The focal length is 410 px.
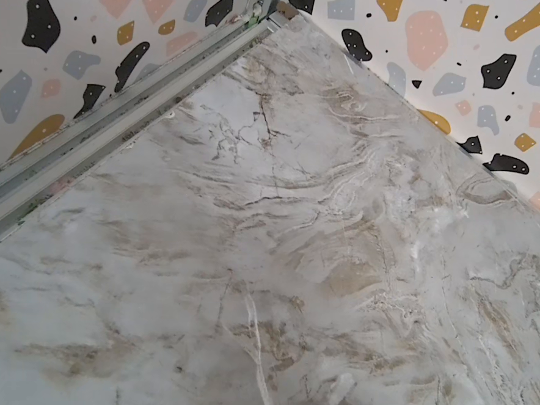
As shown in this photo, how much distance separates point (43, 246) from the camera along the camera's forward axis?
29.2 centimetres

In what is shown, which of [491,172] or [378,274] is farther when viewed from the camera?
[491,172]

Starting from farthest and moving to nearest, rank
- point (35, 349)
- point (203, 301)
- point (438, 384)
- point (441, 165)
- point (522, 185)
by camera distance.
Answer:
point (522, 185), point (441, 165), point (438, 384), point (203, 301), point (35, 349)

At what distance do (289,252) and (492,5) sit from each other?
0.347m

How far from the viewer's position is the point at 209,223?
346mm

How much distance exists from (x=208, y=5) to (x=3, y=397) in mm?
418

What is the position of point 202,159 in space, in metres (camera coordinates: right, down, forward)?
(-0.059, -0.033, 0.379)

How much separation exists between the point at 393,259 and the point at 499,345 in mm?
131

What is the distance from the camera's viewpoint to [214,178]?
14.60 inches

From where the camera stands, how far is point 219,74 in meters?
0.444

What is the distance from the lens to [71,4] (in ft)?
1.120

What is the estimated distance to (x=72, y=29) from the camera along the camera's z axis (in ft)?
1.165

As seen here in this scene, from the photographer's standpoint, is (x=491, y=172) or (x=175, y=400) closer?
(x=175, y=400)

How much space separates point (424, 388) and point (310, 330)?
0.110 metres

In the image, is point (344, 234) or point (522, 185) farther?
point (522, 185)

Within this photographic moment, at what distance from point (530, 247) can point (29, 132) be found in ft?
1.751

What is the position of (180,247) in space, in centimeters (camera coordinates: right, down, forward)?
(-6.9, 3.5, 32.5)

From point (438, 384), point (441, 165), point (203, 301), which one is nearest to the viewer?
point (203, 301)

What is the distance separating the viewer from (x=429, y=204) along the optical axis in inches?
17.76

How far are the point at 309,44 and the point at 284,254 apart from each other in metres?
0.281

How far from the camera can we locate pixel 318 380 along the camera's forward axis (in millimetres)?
302

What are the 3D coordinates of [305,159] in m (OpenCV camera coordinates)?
(0.037, -0.037, 0.421)

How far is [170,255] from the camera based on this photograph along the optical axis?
319mm
